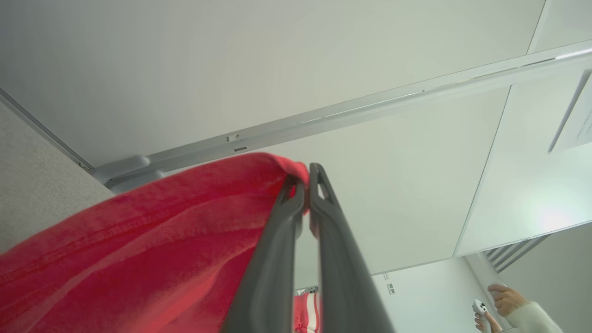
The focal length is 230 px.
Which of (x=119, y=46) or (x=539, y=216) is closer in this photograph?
(x=119, y=46)

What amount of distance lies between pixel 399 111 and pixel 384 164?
19.0 centimetres

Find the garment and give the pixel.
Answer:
[139, 241]

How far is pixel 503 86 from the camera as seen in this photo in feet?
1.872

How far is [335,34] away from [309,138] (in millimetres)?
262

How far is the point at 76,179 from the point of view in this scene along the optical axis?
12.03 inches

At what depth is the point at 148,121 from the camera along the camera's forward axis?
544mm

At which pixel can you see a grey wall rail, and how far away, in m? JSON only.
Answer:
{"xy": [370, 111], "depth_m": 0.585}

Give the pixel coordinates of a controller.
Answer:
(479, 307)

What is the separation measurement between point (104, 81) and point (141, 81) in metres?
0.078

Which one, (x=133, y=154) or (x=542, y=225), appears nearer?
(x=133, y=154)

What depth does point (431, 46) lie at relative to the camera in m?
0.495

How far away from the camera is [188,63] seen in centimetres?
46.7

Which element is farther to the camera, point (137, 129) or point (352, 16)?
point (137, 129)

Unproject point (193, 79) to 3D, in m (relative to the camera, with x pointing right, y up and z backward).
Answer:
(-0.223, 0.176, -0.490)

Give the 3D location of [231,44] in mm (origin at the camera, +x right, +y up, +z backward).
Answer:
(-131, 233, -455)

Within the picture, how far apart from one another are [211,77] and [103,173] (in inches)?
17.27

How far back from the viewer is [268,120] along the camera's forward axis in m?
0.582

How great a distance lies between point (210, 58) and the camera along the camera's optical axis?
1.530 ft

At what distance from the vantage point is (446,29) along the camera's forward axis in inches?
18.60
